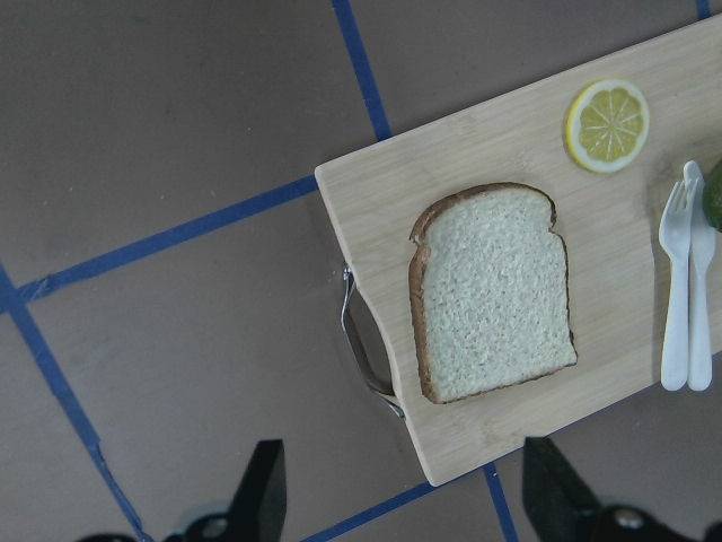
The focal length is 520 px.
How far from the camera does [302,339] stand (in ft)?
1.123

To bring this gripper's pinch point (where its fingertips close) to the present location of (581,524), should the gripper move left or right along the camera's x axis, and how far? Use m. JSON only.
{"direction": "right", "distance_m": 0.035}

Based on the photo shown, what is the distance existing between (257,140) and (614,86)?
224 millimetres

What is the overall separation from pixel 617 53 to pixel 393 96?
147 mm

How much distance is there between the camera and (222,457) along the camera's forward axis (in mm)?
349

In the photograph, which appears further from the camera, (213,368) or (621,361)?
(621,361)

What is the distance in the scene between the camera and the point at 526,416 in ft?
1.238

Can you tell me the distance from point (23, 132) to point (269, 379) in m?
0.200

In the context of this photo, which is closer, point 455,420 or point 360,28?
point 360,28

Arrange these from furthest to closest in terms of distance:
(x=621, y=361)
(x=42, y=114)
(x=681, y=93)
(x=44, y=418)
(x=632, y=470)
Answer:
1. (x=632, y=470)
2. (x=621, y=361)
3. (x=681, y=93)
4. (x=44, y=418)
5. (x=42, y=114)

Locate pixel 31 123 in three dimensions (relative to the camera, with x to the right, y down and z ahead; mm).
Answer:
(-180, -80, 283)

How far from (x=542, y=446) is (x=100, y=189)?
268 millimetres

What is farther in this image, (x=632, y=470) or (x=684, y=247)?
(x=632, y=470)

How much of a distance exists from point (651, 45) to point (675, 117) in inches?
1.98

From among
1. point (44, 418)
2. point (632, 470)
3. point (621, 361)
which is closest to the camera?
point (44, 418)

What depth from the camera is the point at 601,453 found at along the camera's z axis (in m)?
0.415

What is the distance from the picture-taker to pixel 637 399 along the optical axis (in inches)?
16.16

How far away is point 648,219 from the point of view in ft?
1.188

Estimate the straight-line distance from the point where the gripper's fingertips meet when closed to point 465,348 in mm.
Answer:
189

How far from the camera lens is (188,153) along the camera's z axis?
0.303 meters

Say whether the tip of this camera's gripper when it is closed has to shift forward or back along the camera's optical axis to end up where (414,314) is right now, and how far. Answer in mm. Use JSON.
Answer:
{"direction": "forward", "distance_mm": 174}

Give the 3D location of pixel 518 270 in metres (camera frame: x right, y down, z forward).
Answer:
(0.099, 0.000, 0.335)

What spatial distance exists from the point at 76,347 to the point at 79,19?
184 mm

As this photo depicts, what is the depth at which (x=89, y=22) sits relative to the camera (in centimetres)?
27.8

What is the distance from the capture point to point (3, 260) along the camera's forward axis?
0.295 meters

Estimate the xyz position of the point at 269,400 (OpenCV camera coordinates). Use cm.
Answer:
(-6.2, 8.5, 34.7)

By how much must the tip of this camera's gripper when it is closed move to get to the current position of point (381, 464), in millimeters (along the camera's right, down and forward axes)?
(1, 81, 216)
